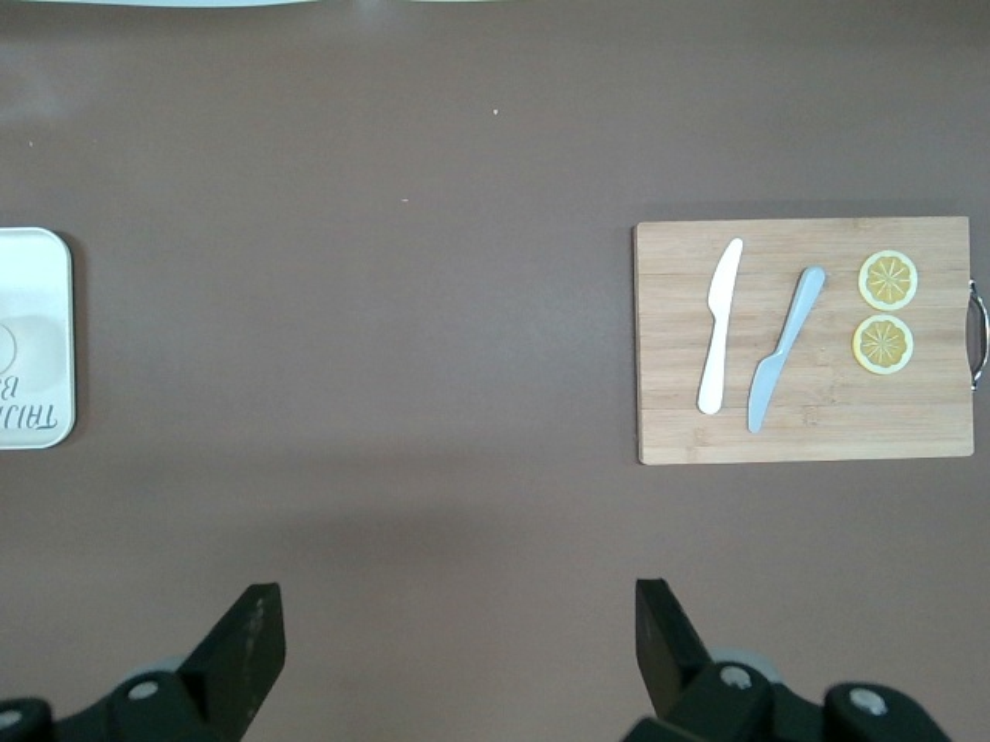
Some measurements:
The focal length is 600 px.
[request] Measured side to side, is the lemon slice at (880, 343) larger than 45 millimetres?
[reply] yes
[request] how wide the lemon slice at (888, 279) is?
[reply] about 57 millimetres
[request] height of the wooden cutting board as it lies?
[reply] about 16 millimetres
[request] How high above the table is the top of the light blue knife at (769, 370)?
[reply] about 15 millimetres
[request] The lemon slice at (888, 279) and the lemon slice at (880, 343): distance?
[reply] about 65 millimetres
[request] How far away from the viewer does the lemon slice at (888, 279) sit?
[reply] about 585 millimetres
